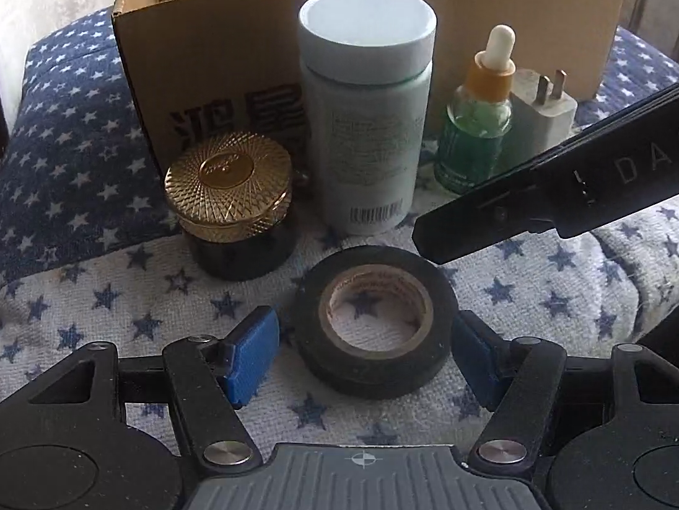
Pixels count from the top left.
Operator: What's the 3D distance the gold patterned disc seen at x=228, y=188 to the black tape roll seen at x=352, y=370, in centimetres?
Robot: That's roughly 8.8 cm.
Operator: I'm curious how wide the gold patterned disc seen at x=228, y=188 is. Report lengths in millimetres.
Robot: That'd be about 54 mm.
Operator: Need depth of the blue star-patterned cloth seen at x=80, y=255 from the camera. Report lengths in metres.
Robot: It's about 0.212 m away.
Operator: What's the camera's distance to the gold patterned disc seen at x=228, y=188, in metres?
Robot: 0.186 m or so.
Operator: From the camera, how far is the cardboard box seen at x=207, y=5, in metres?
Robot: I'd estimate 0.178 m.
